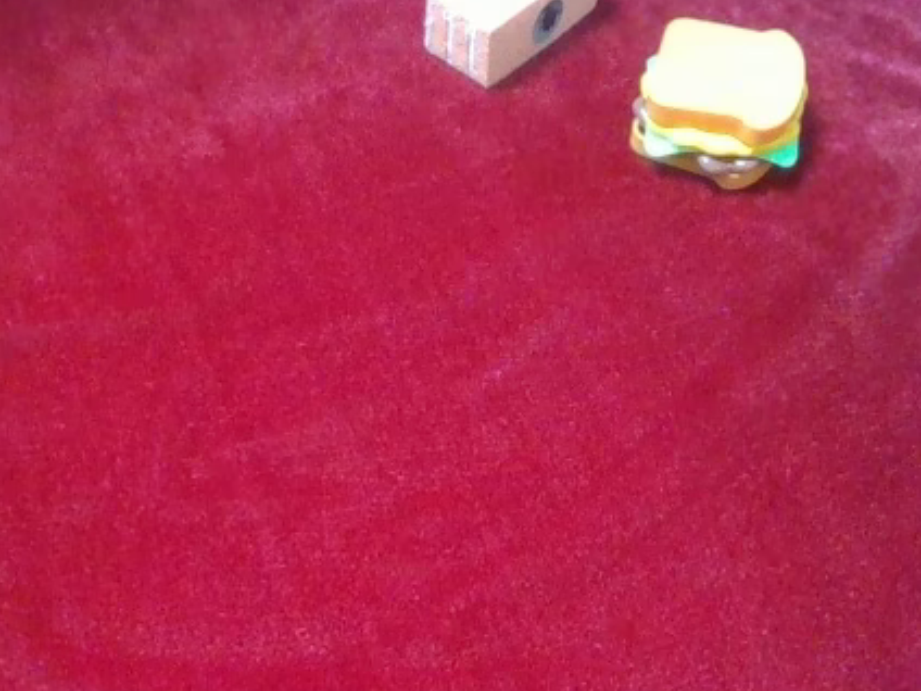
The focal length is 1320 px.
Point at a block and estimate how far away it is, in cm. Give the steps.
Pixel: (509, 22)
Endpoints: (424, 31), (568, 31)
Span in the image = 568 - 424 = 144 px
True span ~ 5.7 cm
Distance from the camera = focal length * true span / span in the image = 1320 * 5.7 / 144 = 52.2 cm
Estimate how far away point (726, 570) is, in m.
0.401
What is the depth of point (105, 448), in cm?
42.8
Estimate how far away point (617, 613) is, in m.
0.394
